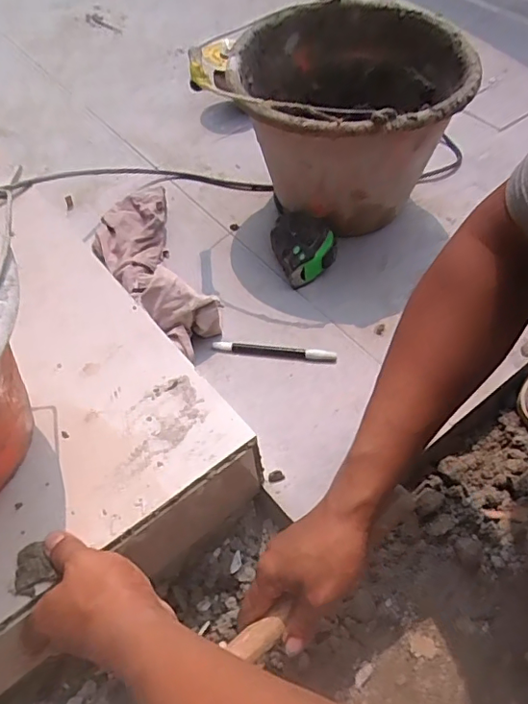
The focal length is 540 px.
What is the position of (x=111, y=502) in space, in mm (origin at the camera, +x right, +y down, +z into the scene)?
(-122, 122, 429)

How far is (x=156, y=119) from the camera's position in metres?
0.919

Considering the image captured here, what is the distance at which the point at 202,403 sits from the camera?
0.480m

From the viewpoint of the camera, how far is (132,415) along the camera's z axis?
47.6 cm

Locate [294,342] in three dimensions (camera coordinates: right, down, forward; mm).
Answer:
(37, -11, 631)

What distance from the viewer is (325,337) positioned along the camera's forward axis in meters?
0.631

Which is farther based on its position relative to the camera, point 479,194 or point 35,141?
point 35,141

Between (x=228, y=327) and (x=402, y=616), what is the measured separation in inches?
14.65

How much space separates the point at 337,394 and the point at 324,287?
164 millimetres

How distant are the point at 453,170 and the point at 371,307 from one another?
0.298 meters

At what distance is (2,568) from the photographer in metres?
0.401

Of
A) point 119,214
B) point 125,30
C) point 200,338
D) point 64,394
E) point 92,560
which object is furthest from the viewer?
point 125,30

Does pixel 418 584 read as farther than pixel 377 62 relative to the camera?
No

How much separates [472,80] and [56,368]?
0.539 meters

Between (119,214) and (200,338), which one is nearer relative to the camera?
(200,338)

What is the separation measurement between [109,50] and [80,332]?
0.759 m

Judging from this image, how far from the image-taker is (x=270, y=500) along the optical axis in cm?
53.3

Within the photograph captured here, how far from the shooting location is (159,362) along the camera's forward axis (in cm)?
50.6

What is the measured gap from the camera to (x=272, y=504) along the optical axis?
534 mm

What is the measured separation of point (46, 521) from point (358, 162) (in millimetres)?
483

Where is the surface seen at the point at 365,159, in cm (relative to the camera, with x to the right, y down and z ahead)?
(11.5, -21.5, 61.1)

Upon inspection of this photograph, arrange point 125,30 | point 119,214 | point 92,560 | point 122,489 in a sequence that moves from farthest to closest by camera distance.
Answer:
1. point 125,30
2. point 119,214
3. point 122,489
4. point 92,560

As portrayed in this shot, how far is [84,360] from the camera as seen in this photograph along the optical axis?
0.514 metres
